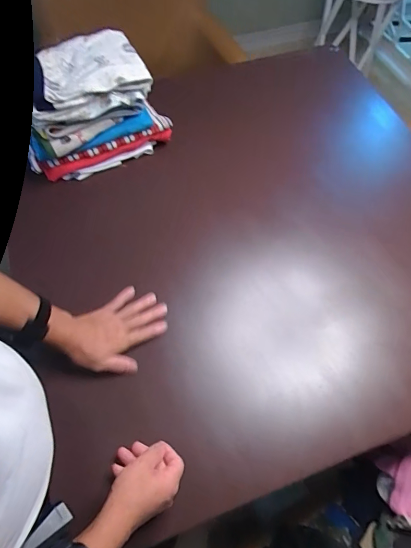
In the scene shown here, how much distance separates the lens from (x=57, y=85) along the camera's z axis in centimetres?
71.3

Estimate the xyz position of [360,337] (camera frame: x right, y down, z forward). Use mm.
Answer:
(280, 116, 704)

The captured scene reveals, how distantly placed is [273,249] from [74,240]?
43.3 centimetres

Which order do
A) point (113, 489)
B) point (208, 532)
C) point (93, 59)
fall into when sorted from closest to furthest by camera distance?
point (113, 489) < point (93, 59) < point (208, 532)

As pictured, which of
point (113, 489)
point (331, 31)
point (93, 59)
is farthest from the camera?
point (331, 31)

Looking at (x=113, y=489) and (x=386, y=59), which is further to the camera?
(x=386, y=59)

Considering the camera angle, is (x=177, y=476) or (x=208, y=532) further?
(x=208, y=532)

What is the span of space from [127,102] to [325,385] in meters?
0.65

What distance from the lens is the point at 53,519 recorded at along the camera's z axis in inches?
17.51

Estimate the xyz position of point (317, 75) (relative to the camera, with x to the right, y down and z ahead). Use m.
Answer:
(0.321, -0.568, 1.117)

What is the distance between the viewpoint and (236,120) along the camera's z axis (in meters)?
1.18

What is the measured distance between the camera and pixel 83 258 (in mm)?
858

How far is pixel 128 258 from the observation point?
2.792 ft

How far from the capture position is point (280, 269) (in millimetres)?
809

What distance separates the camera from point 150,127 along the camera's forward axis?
32.93 inches

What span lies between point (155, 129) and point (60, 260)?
0.35m

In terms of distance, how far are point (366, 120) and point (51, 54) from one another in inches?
30.33

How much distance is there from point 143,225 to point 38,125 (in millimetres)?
274

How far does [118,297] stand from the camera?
70.8 cm

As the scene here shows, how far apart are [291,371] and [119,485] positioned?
339 mm

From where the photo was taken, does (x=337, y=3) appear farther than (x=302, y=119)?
Yes

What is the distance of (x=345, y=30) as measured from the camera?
7.010 feet

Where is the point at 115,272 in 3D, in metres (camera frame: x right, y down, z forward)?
(-0.199, -0.004, 0.854)
